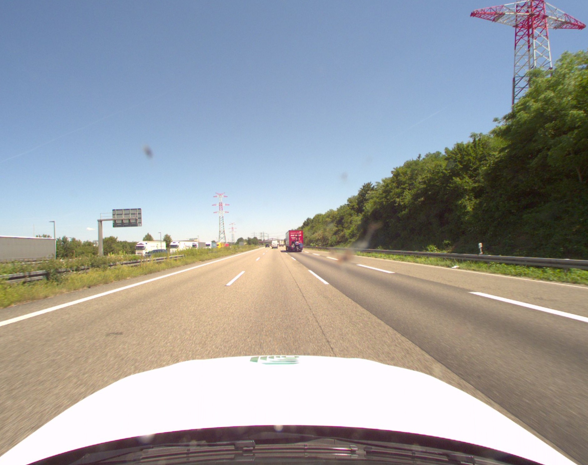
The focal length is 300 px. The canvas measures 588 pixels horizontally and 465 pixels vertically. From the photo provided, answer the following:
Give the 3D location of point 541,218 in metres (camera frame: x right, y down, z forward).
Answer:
(13.75, -0.75, 18.16)

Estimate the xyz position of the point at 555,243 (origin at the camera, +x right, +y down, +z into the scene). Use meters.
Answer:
(13.52, 0.60, 16.91)

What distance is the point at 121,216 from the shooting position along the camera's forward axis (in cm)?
4808

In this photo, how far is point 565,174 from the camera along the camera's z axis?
59.5 ft

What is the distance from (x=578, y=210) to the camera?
16.3m

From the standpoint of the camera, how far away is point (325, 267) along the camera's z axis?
762 inches

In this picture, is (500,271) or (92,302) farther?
(500,271)

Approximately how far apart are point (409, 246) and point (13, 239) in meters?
44.8

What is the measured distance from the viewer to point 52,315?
20.7ft

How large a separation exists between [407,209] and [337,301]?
1199 inches

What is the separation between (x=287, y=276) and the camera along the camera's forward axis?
13.9m

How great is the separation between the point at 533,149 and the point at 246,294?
62.2 ft

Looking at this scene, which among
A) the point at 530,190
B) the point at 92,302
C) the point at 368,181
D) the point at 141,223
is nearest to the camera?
the point at 92,302

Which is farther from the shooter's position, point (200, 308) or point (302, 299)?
point (302, 299)

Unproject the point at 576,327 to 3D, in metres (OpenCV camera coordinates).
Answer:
(4.74, 1.60, 5.49)

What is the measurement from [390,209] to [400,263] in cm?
1922

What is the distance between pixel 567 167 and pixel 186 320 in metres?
20.6

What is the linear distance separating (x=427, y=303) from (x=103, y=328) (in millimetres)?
7082

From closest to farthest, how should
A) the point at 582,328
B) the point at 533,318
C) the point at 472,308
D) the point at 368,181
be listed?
the point at 582,328, the point at 533,318, the point at 472,308, the point at 368,181

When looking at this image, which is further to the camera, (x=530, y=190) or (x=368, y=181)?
(x=368, y=181)

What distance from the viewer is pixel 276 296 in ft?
28.5

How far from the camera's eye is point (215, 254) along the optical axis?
1465 inches

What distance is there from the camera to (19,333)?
5.06 metres
